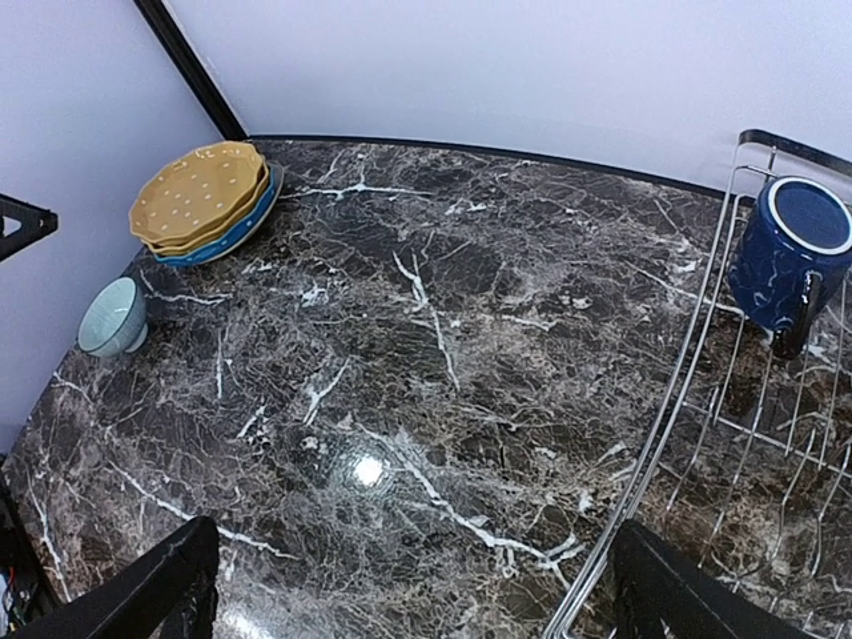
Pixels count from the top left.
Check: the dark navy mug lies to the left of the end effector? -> No.
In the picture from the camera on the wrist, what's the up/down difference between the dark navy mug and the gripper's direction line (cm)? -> Aligning the fingers with the dark navy mug, as seen in the wrist camera, takes a vertical move of 2.6 centimetres up.
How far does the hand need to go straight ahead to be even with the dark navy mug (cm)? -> To be level with the dark navy mug, the gripper must still advance 15.2 centimetres.
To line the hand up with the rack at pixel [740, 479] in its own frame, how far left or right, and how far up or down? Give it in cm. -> In the gripper's frame, pointing the fingers straight at the rack at pixel [740, 479] calls for a shift of 22.9 centimetres to the right and 12.1 centimetres down.
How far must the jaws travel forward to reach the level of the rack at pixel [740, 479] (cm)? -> The along-axis distance from the fingertips to the rack at pixel [740, 479] works out to 11.6 centimetres.
